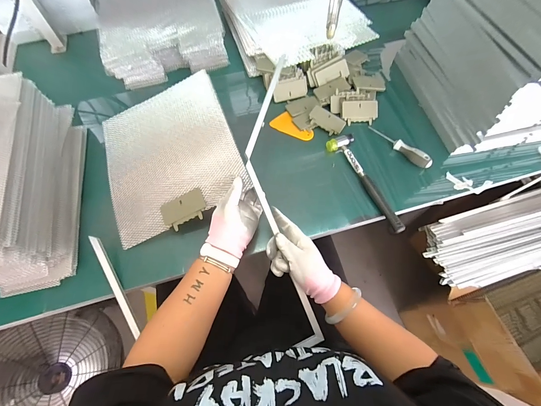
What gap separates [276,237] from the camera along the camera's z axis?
0.455 meters

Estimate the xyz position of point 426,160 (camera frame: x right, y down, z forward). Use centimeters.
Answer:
(33.1, -9.1, 56.4)

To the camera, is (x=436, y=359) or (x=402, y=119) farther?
(x=402, y=119)

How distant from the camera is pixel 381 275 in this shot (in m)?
1.194

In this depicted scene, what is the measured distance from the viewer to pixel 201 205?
48.7 cm

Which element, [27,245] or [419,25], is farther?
[419,25]

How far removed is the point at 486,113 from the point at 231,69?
605 millimetres

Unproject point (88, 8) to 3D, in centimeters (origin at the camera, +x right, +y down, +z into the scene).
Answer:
(-50.7, -54.3, 73.7)

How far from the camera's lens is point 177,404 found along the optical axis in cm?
27.0

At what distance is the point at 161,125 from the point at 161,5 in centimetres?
51.4

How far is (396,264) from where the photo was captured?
1162mm

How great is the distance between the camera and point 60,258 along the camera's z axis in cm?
45.5

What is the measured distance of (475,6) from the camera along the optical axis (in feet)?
1.523

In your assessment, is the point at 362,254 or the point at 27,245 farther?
the point at 362,254

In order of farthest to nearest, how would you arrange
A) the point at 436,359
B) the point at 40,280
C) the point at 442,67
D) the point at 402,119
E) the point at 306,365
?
the point at 402,119 > the point at 442,67 > the point at 40,280 > the point at 436,359 > the point at 306,365

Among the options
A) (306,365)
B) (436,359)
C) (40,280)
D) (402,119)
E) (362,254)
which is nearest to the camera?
(306,365)

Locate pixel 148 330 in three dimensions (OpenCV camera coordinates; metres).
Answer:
(-0.177, 0.185, 0.383)

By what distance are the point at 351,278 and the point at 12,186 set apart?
1183 millimetres

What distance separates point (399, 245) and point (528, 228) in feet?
1.581

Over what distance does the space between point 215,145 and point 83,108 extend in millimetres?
832

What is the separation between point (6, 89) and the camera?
45.6 cm

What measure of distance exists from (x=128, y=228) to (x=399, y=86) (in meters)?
0.768

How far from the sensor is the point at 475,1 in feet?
1.502
